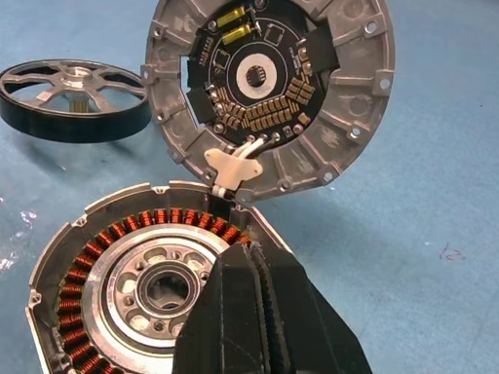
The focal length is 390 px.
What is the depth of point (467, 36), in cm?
30.2
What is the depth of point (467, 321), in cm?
16.2
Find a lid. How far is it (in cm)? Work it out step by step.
Position in the image: (278, 104)
Edge pixels: (148, 91), (390, 91)
Size in the image = 390 - 148 = 242 px
Physical size ≈ 9.0 cm
Depth = focal length * physical size / size in the image = 390 * 9.0 / 242 = 14.5 cm
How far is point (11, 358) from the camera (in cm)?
15.0
